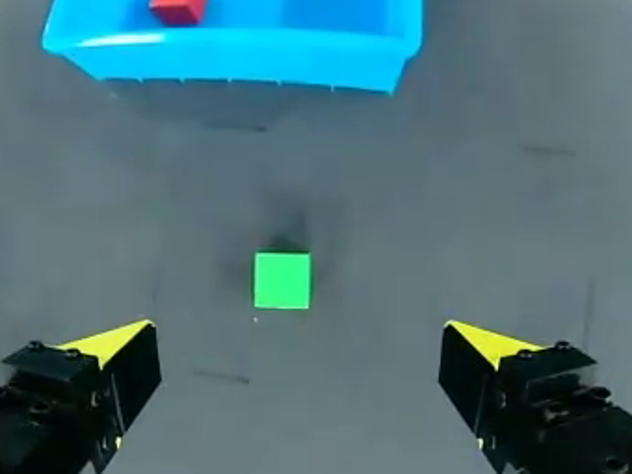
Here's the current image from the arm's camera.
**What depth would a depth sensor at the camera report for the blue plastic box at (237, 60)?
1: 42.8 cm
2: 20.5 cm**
2

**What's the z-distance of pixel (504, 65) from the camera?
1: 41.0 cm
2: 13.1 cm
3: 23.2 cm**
3

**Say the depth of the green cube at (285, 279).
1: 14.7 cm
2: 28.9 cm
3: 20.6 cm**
3

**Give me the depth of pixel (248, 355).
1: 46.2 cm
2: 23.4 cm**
2

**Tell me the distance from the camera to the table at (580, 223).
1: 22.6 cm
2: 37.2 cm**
1

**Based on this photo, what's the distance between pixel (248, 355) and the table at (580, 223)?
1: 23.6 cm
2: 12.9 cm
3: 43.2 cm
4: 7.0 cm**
1

